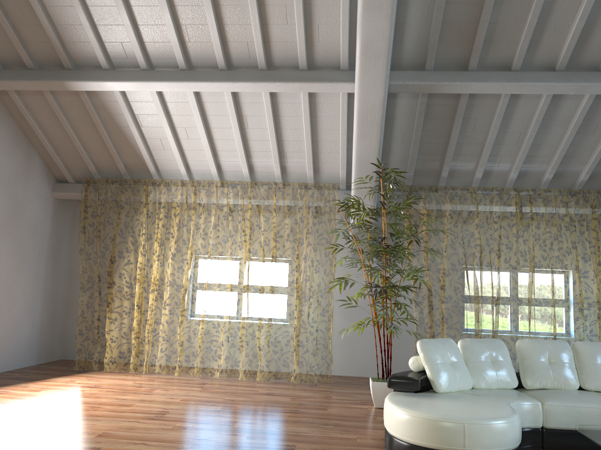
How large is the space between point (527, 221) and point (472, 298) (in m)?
2.14

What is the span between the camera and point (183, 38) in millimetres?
5287

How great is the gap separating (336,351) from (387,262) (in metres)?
2.53

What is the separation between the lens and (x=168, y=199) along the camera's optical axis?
51.7 ft

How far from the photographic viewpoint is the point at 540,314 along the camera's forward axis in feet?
36.7

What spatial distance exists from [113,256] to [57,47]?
20.3 metres

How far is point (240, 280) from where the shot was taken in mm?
14245

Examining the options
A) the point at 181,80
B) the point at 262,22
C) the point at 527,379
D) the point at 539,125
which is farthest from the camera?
the point at 539,125

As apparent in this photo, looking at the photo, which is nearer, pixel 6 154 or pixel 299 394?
pixel 299 394

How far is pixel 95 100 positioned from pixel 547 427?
5661 mm

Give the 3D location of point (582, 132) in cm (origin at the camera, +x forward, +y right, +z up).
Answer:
(591, 320, 106)

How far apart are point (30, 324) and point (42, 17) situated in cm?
397

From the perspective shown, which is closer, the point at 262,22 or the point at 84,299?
the point at 262,22

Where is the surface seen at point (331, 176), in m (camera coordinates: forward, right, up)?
(6.91, 0.42, 0.65)

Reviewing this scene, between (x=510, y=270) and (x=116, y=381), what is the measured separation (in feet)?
28.7

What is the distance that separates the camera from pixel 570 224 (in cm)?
1148

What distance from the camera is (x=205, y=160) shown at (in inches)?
269

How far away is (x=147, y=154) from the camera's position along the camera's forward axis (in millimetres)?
6742

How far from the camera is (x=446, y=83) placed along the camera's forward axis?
204 inches

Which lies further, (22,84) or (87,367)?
(87,367)

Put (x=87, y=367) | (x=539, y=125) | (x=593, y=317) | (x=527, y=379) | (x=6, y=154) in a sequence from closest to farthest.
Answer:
(x=527, y=379), (x=539, y=125), (x=6, y=154), (x=593, y=317), (x=87, y=367)

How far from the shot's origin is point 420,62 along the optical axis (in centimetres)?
530

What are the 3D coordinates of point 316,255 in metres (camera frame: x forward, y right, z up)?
(12.93, 0.39, -0.75)
